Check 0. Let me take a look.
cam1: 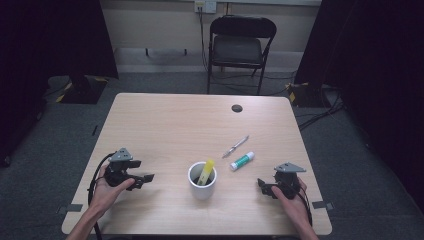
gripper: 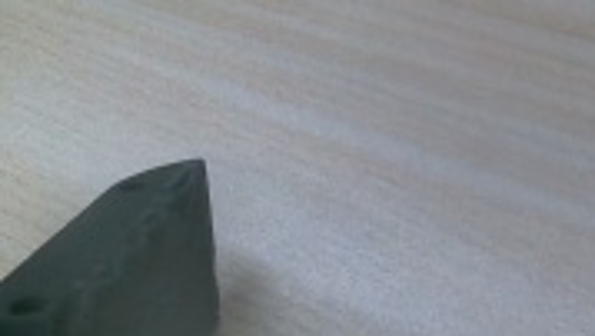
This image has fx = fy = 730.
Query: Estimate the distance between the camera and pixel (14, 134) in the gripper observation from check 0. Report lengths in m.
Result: 0.128 metres
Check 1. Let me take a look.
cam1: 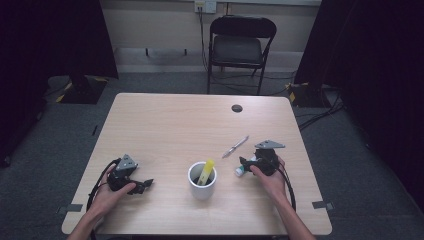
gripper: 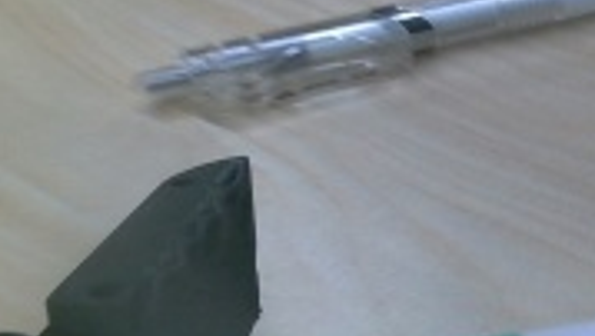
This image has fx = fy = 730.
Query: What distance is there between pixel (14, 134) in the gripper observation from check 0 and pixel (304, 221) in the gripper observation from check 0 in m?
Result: 0.051 metres
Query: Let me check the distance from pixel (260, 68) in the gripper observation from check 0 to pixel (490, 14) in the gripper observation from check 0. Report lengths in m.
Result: 0.041 metres
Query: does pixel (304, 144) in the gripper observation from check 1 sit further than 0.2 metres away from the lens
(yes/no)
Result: no
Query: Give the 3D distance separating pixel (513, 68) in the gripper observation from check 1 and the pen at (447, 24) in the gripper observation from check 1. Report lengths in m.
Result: 0.018 metres
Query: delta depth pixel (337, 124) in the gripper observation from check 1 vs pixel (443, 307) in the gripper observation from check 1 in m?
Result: 0.027 metres
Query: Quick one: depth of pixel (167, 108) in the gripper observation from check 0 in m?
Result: 0.125 metres
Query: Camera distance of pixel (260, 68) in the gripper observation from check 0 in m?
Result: 0.126 metres
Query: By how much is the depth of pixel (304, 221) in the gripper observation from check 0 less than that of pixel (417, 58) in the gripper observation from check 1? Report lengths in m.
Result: 0.053 metres
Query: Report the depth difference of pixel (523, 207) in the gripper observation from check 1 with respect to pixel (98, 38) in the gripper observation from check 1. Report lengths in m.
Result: -0.048 metres
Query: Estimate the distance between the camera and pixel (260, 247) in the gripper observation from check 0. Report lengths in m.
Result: 0.111 metres
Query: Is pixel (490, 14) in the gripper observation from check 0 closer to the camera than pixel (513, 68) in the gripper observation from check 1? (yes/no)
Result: yes
